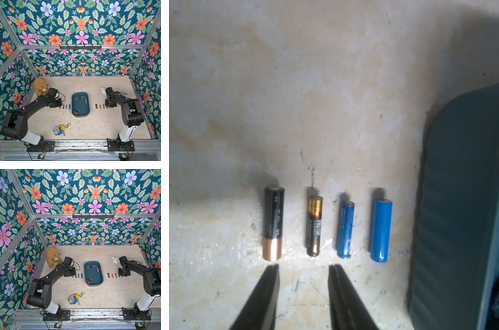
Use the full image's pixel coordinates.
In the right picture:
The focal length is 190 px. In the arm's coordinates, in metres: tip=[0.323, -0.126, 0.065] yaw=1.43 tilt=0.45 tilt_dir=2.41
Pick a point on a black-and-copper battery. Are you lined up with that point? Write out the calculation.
Black-and-copper battery: pixel (273, 220)
Going straight down, the gripper lands at: (292, 230)
Error right in the picture ≈ -0.015 m
Error up in the picture ≈ 0.013 m
Picture right, in the arm's axes = (cos(yaw), sin(yaw)) = (cos(1.43), sin(1.43)) = (0.140, 0.990)
Picture up, in the arm's axes = (-sin(yaw), cos(yaw)) = (-0.990, 0.140)
Move = error right × picture right + error up × picture up = -0.015 × (0.140, 0.990) + 0.013 × (-0.990, 0.140) = (-0.015, -0.013) m
New position = tip + move = (0.323, -0.126) + (-0.015, -0.013) = (0.308, -0.139) m
Length of the move = √((-0.015)² + (-0.013)²) = 0.01985 m
Lined up (within 0.02 m)? 0.01985 < 0.02, so yes
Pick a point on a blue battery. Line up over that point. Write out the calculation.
Blue battery: pixel (381, 228)
Going straight down, the gripper lands at: (292, 230)
Error right in the picture ≈ 0.070 m
Error up in the picture ≈ -0.002 m
Picture right, in the arm's axes = (cos(yaw), sin(yaw)) = (cos(1.43), sin(1.43)) = (0.140, 0.990)
Picture up, in the arm's axes = (-sin(yaw), cos(yaw)) = (-0.990, 0.140)
Move = error right × picture right + error up × picture up = 0.070 × (0.140, 0.990) + (-0.002) × (-0.990, 0.140) = (0.012, 0.069) m
New position = tip + move = (0.323, -0.126) + (0.012, 0.069) = (0.335, -0.057) m
Length of the move = √(0.012² + 0.069²) = 0.070 m
Already lined up (within 0.02 m)? 0.070 ≥ 0.02, so no
